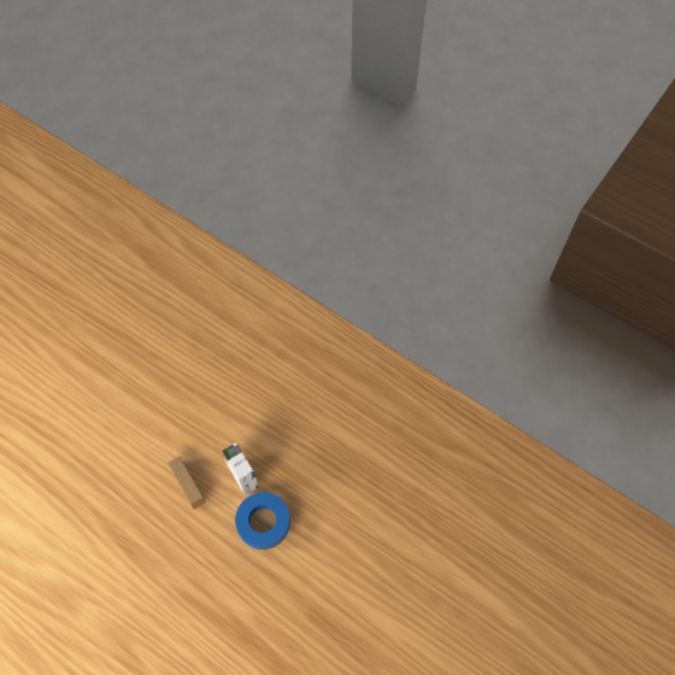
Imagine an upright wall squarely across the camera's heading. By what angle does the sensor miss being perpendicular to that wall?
about 27 deg
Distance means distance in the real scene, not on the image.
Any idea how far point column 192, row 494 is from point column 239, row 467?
about 7 cm
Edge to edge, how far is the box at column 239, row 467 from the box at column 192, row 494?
about 4 cm
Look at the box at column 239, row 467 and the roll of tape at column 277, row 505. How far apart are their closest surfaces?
about 1 cm
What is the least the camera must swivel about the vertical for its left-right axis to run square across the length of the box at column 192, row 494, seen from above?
about 33 deg
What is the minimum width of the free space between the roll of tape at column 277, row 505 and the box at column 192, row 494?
about 4 cm
